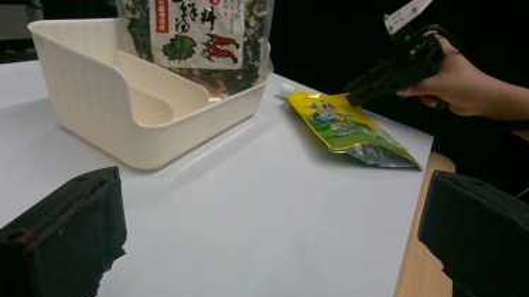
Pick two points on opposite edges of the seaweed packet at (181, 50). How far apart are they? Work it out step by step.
Real size: about 15.8 cm
Endpoints: (126, 50), (268, 50)
Size in pixels = 268 - 126 = 142 px
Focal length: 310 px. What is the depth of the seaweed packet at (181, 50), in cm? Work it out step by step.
Distance from the camera = focal length * real size / size in pixels = 310 * 15.8 / 142 = 34.5 cm
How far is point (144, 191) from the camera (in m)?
0.253
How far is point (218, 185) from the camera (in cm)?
27.9
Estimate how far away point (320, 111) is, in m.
0.428
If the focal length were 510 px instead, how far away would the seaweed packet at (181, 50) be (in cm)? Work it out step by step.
Distance from the camera = focal length * real size / size in pixels = 510 * 15.8 / 142 = 56.7 cm
